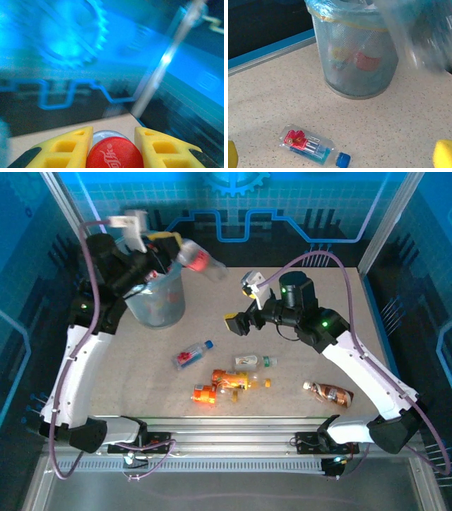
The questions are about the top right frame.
How far ahead of the fingertips is the blue-capped bottle near 308,146, measured along the gripper's pointing direction? Use a full sentence.
=> Along where the gripper points, the separation between its tips and the blue-capped bottle near 308,146 is 240 mm.
How far is the bag-lined bin near 353,49 from my fingertips? Use a full sentence.
=> Distance from the claw tips to the bag-lined bin near 353,49 is estimated at 314 mm.
Is the blue-capped bottle near 308,146 to the gripper's left or to its right? Use a full sentence.
=> Horizontally, the blue-capped bottle near 308,146 is offset from the gripper to the left.
